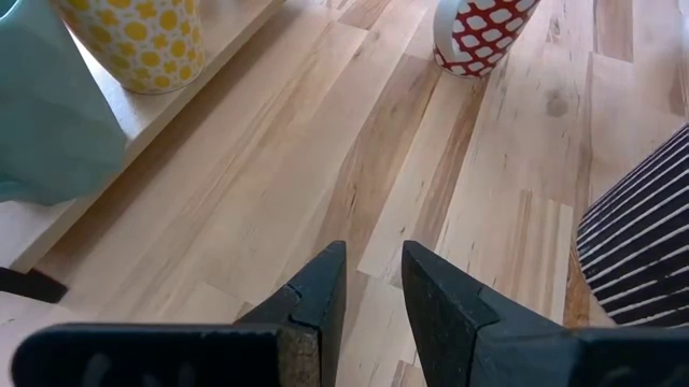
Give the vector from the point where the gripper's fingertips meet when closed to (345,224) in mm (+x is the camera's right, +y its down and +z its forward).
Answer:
(-11, 0, 140)

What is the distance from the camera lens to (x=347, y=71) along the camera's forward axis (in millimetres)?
334

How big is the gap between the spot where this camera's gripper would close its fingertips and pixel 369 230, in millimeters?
138

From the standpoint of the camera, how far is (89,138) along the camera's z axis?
0.187 m

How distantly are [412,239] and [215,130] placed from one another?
0.598ft

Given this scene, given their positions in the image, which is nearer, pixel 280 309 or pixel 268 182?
pixel 280 309

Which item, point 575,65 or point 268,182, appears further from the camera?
point 575,65

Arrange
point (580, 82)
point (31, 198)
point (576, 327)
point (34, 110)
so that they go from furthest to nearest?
1. point (580, 82)
2. point (576, 327)
3. point (31, 198)
4. point (34, 110)

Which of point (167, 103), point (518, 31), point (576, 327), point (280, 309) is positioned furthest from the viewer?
point (518, 31)

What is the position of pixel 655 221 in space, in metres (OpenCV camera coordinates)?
(0.160, 0.013, 0.179)

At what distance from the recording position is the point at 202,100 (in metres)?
0.306

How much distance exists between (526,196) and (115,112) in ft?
0.995

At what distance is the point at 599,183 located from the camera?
27.6 cm

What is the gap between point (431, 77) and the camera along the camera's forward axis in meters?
0.334

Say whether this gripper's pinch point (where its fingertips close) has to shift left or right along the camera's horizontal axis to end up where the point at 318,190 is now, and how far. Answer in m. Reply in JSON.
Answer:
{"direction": "left", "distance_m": 0.032}

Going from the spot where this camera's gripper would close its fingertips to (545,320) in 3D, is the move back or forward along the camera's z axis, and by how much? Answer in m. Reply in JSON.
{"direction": "back", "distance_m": 0.049}

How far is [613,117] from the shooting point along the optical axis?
31.6 centimetres

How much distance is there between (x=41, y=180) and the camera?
0.582 ft

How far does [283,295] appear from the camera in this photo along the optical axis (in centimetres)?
6.9

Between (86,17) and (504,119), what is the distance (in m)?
0.308

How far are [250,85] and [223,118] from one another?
0.149 ft

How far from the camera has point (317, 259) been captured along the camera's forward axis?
89mm

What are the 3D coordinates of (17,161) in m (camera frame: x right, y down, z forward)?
(-0.154, -0.017, 0.162)

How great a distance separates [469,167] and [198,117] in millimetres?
230

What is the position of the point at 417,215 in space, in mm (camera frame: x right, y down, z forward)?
(51, 14, 255)

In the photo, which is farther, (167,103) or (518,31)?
(518,31)

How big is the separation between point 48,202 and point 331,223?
0.545 feet
